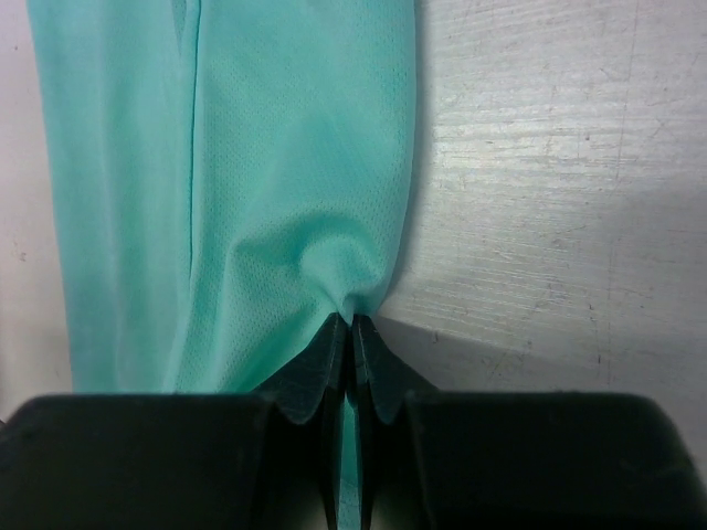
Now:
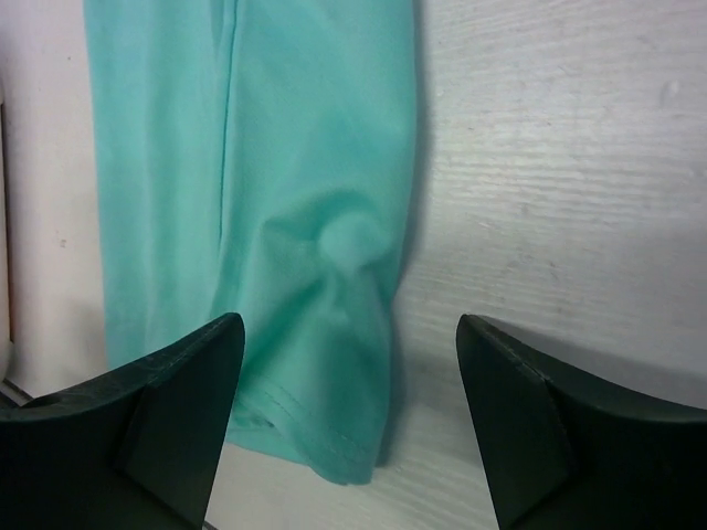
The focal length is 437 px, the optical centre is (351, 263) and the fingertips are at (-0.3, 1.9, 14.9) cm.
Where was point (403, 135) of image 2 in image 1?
[399, 149]
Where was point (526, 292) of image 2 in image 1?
[559, 337]
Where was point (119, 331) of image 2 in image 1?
[86, 355]
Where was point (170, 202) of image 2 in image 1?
[135, 213]
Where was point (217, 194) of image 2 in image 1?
[185, 210]
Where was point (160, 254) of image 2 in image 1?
[127, 270]
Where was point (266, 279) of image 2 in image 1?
[244, 308]
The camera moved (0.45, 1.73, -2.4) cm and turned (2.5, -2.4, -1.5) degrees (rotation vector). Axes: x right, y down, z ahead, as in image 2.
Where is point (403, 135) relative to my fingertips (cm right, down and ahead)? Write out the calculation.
Match in image 1: (399, 149)
Lens distortion: small
Corrected for the turn = (399, 149) rotated by (-2.5, 2.4, 1.5) degrees = (420, 170)
Parallax in y = 170 - 135 = 35 px
Pixels from centre = 170 - 263 = -93 px
Depth = (focal length * move down - pixels from centre * move ahead) / parallax = (437 * 1.73 - (-93) * (-2.4)) / 35 = (756.01 - 223.2) / 35 = 532.81 / 35 = 15.2 cm
Right of the camera = (x - centre x) * depth / focal length = (403 - 351) * 15.2 / 437 = 1.8 cm
Down from the camera = (y - centre y) * depth / focal length = (135 - 263) * 15.2 / 437 = -4.5 cm
Offset = (right, down, depth) - fingertips = (1.8, -4.5, 15.2) - (-0.3, 1.9, 14.9) = (2.1, -6.4, 0.3) cm
Would the fingertips close on that exact spot? no
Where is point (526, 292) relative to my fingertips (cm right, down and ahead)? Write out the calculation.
Match in image 1: (559, 337)
Lens distortion: small
Corrected for the turn = (559, 337) rotated by (-2.5, 2.4, 1.5) degrees = (582, 364)
Parallax in y = 364 - 292 = 72 px
Pixels from centre = 364 - 263 = 101 px
Depth = (focal length * move down - pixels from centre * move ahead) / parallax = (437 * 1.73 - 101 * (-2.4)) / 72 = (756.01 - (-242.4)) / 72 = 998.41 / 72 = 13.9 cm
Right of the camera = (x - centre x) * depth / focal length = (526 - 351) * 13.9 / 437 = 5.6 cm
Down from the camera = (y - centre y) * depth / focal length = (292 - 263) * 13.9 / 437 = 0.9 cm
Offset = (right, down, depth) - fingertips = (5.6, 0.9, 13.9) - (-0.3, 1.9, 14.9) = (5.9, -1.0, -1.0) cm
Would the fingertips close on that exact spot? no
